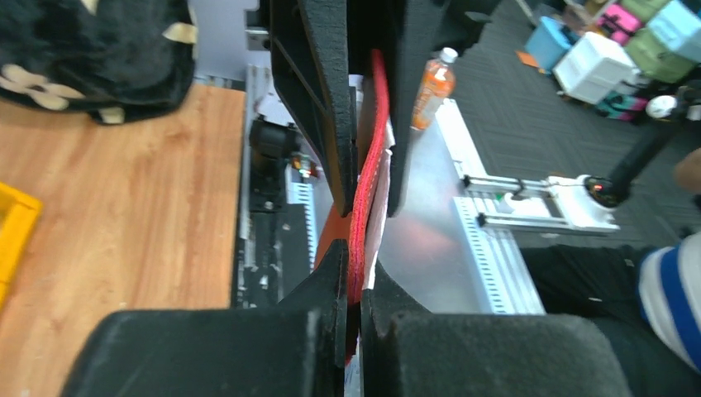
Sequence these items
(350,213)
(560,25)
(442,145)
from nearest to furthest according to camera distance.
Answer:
(350,213)
(442,145)
(560,25)

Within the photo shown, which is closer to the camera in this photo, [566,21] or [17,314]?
[17,314]

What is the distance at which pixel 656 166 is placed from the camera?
10.978ft

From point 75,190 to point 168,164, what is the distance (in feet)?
0.454

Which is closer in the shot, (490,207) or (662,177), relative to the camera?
(490,207)

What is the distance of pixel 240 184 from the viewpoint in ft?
2.144

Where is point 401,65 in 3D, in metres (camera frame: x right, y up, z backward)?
(0.016, 0.048, -0.127)

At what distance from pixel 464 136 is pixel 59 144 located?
88.4 cm

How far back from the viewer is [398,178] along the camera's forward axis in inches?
5.30

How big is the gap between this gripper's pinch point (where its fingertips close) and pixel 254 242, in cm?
48.0

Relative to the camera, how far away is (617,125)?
3.602m

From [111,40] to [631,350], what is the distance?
3.598 ft

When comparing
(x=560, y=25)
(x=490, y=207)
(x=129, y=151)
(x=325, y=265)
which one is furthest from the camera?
(x=560, y=25)

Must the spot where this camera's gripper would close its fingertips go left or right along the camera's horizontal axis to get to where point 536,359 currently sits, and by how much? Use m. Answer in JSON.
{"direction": "right", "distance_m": 0.017}

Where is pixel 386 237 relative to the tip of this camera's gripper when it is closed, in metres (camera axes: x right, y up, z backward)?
(0.058, -0.050, -0.543)

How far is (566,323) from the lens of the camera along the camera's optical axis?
3.4cm

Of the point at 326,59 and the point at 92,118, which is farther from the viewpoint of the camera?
the point at 92,118

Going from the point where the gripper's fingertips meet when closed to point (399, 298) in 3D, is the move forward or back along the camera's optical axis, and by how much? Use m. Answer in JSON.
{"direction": "back", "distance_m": 0.064}

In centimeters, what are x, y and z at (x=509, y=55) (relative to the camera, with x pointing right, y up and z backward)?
(158.8, 152.1, -368.5)

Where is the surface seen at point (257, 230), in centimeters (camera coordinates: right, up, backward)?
(-17.0, -4.8, -61.0)

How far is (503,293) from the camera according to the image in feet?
2.344

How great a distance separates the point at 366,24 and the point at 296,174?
57.4 cm

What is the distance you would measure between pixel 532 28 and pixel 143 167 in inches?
198.26

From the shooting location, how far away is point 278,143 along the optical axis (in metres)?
0.575

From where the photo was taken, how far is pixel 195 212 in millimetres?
590

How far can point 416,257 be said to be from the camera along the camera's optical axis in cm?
69.1

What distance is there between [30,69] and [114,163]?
16.4cm
